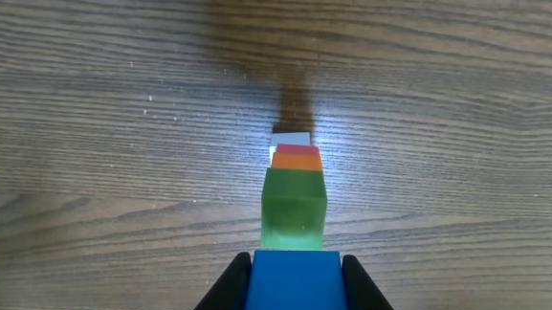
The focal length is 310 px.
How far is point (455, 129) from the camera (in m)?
0.217
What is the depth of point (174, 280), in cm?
27.4
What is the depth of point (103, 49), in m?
0.195
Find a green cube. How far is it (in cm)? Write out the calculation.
Location: (294, 197)
Edges: (262, 208), (325, 210)
Size in pixels = √((325 - 262)² + (210 - 208)²) = 63 px
Physical size ≈ 2.6 cm
Distance = focal length · physical size / size in pixels = 310 · 2.6 / 63 = 12.8 cm
